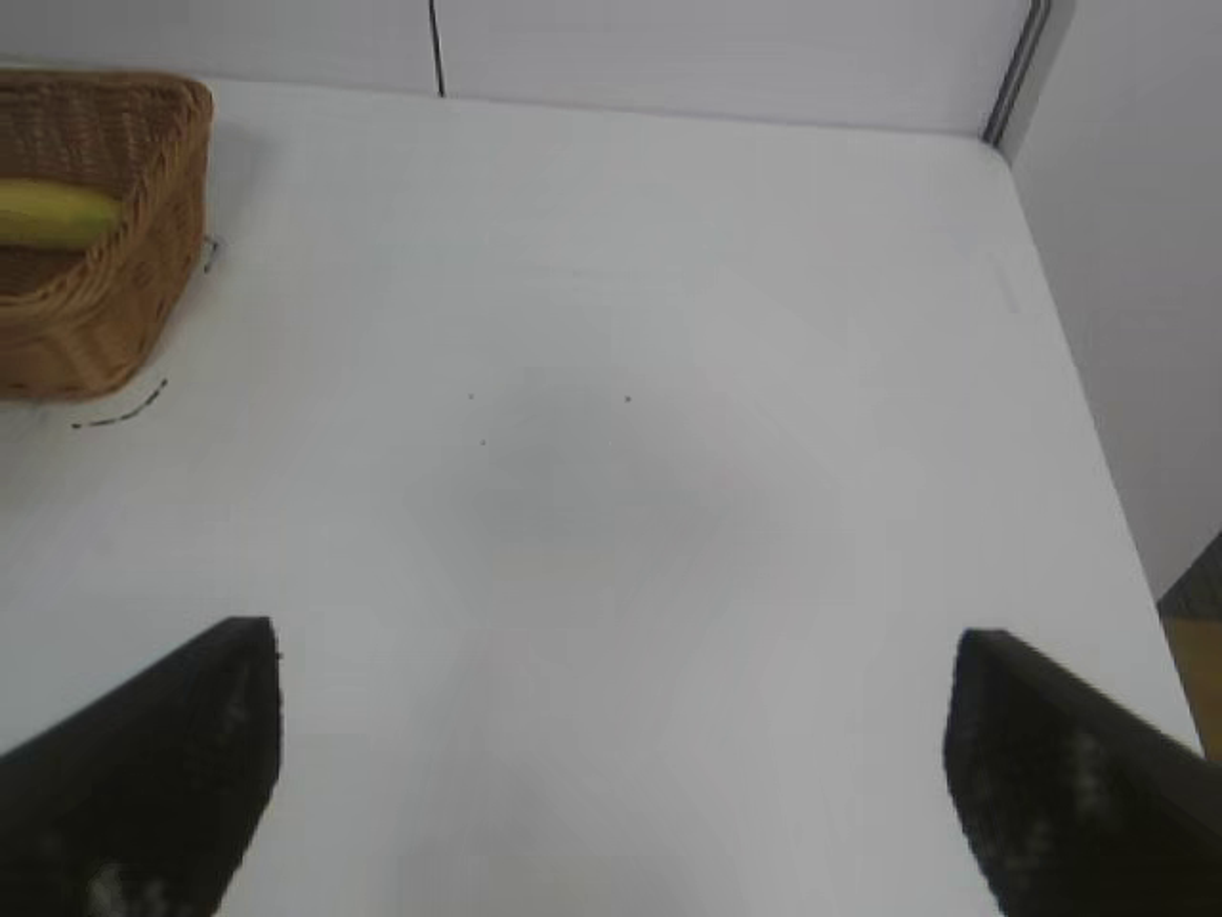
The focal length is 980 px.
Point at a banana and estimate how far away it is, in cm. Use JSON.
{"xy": [44, 214], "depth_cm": 56.0}
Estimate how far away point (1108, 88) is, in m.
0.628
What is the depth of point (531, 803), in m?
0.358
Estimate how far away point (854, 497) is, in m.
0.467
